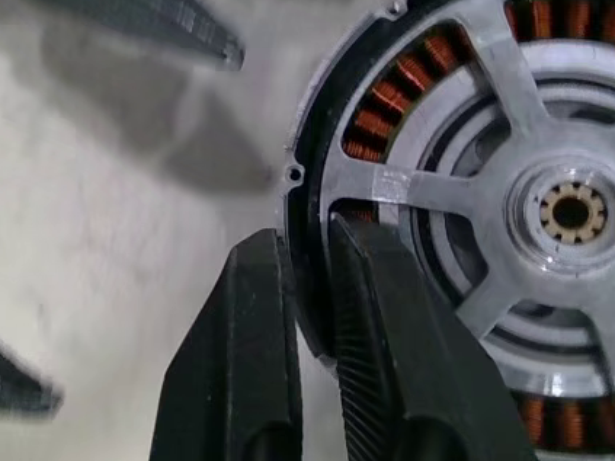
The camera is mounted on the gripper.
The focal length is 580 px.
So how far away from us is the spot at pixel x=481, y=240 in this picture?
The camera is 10.4 centimeters from the spot at pixel x=481, y=240.

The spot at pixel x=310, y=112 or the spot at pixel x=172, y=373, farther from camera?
It would be the spot at pixel x=310, y=112.

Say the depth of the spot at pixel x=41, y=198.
It's 16.4 centimeters away.

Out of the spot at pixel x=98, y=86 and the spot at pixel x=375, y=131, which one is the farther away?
The spot at pixel x=98, y=86 is farther.

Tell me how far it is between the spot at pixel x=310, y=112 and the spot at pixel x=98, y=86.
Roughly 7.7 centimeters.

